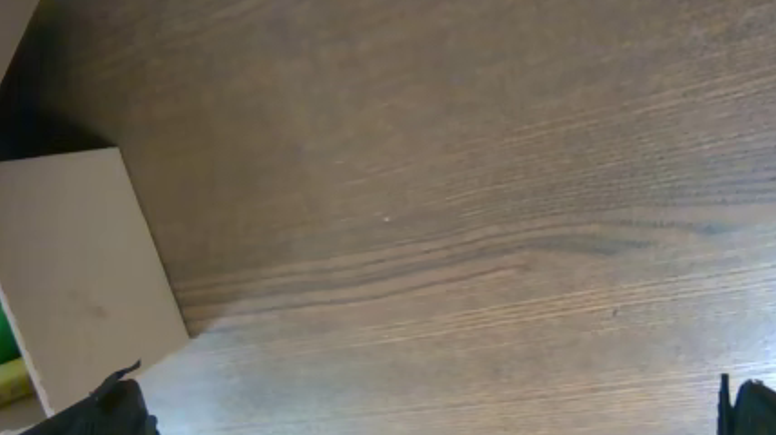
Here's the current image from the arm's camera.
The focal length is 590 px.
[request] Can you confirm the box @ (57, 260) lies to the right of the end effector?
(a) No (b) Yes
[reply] a
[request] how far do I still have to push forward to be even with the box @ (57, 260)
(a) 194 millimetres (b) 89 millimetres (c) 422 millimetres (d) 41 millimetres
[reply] a
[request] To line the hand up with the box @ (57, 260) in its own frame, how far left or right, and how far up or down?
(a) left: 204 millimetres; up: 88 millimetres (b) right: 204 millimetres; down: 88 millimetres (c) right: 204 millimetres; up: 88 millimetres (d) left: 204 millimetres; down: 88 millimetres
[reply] d
